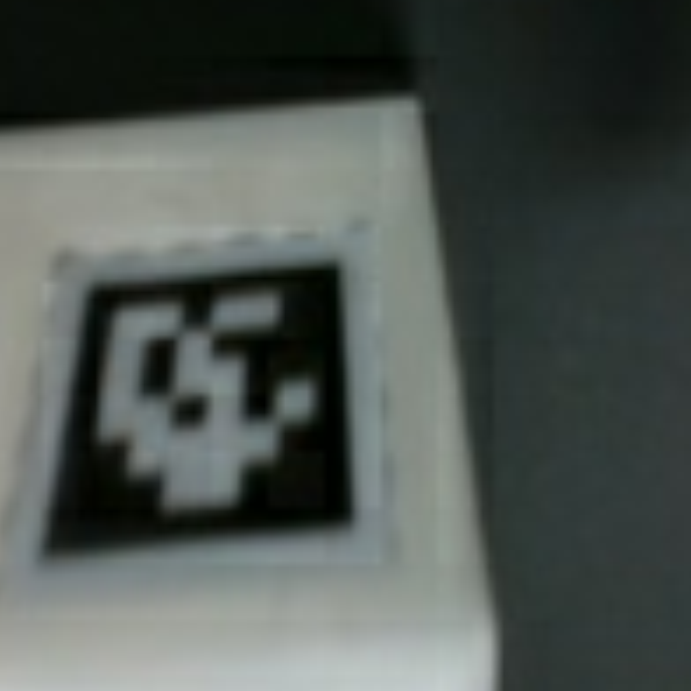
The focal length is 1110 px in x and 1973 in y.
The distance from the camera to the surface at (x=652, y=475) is 12 cm.
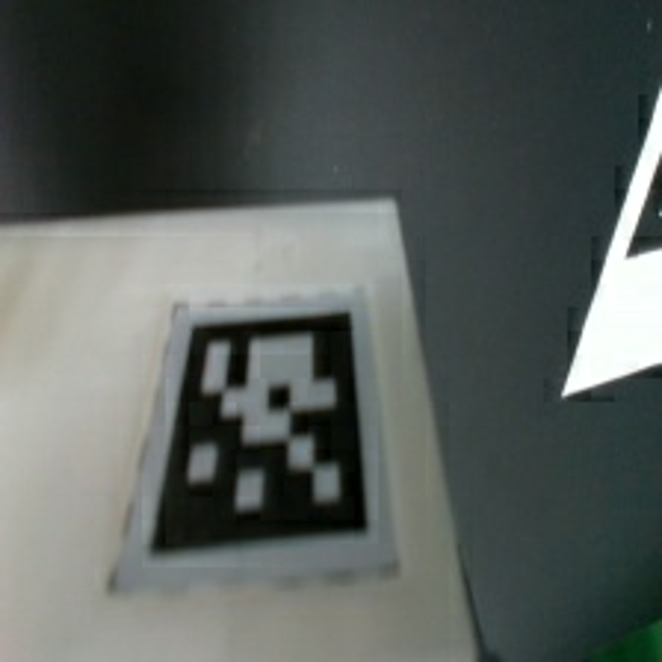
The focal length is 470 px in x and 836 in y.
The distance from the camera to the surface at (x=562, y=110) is 17 cm.
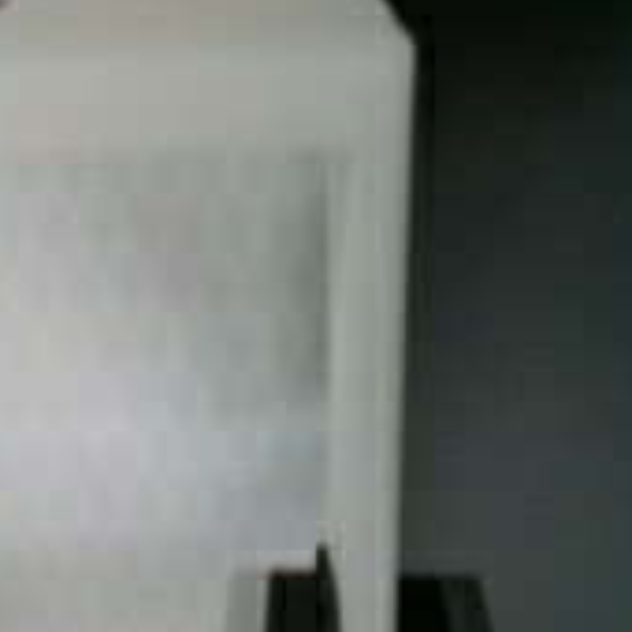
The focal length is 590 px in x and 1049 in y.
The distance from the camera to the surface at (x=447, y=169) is 10 cm.
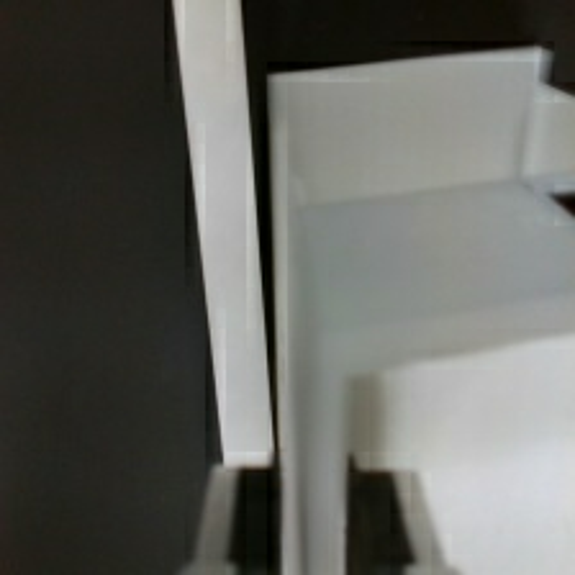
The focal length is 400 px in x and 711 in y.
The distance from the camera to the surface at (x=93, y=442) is 19 cm.
